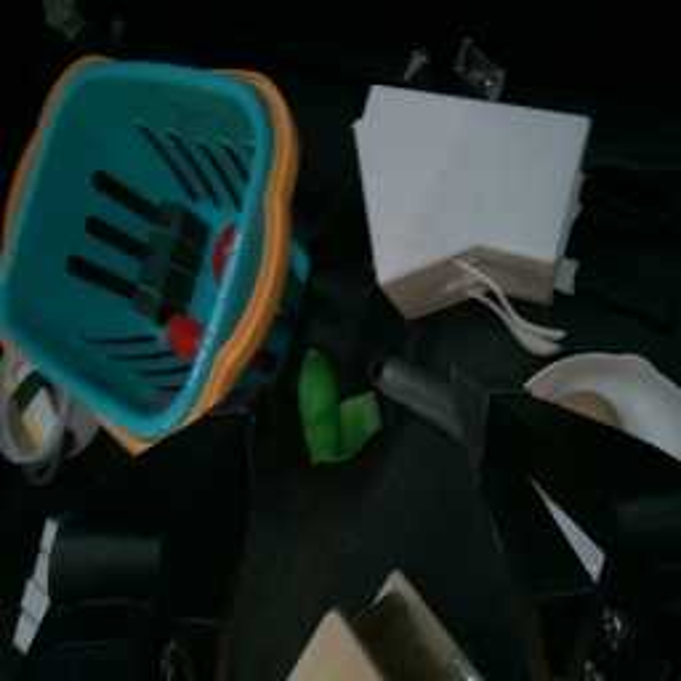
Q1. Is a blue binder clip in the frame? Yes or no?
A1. No.

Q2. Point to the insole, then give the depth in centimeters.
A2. The camera can't see the insole from here.

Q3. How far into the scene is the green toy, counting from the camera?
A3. 32.2 cm or so.

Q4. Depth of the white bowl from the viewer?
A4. Looks like 24.6 cm.

